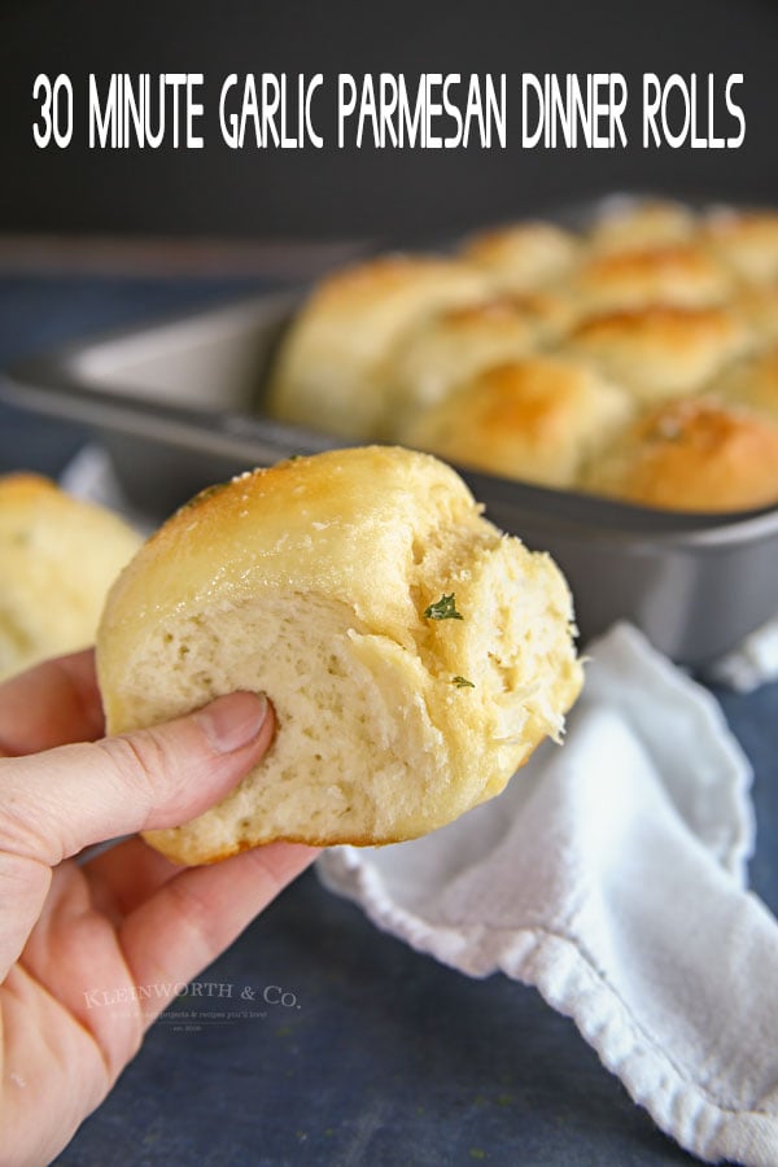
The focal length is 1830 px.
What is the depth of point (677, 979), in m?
0.300
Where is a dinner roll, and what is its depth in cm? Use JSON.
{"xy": [342, 646], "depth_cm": 27.1}
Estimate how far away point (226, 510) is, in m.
0.274
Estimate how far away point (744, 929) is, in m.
0.302
